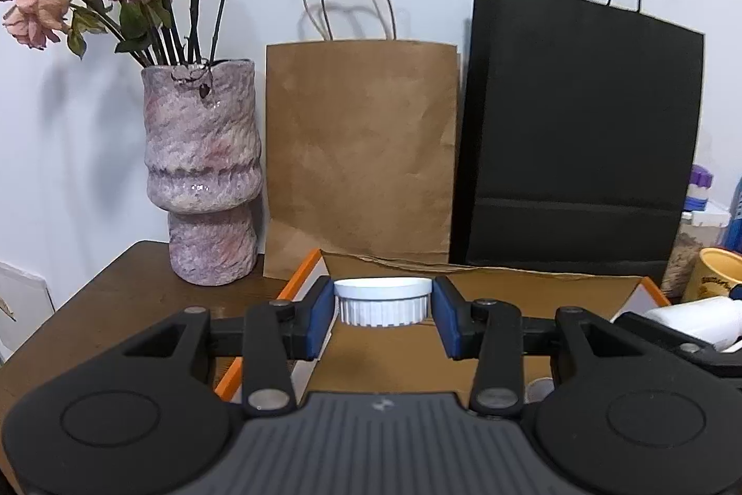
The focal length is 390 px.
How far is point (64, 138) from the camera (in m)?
0.473
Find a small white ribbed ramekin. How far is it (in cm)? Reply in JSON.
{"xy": [384, 301], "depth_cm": 13.1}
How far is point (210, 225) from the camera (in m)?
0.383
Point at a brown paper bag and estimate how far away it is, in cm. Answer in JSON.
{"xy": [361, 153], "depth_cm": 39.3}
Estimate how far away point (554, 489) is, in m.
0.037
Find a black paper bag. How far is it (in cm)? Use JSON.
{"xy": [578, 133], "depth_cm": 33.4}
